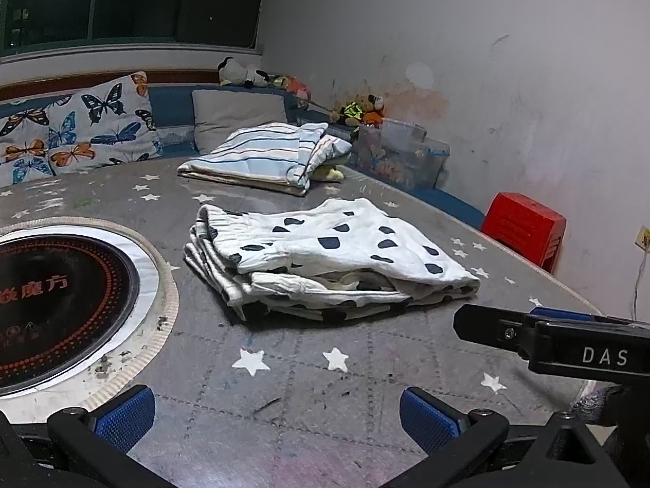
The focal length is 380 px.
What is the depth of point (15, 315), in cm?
26.4
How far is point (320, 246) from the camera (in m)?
0.33
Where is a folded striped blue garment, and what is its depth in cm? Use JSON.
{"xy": [269, 158], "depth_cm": 55.7}
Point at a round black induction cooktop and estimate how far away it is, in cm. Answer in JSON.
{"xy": [13, 305], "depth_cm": 27.3}
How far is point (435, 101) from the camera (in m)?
1.74
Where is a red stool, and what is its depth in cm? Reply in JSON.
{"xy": [525, 230], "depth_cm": 125.5}
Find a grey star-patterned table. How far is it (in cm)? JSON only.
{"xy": [286, 388], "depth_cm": 24.1}
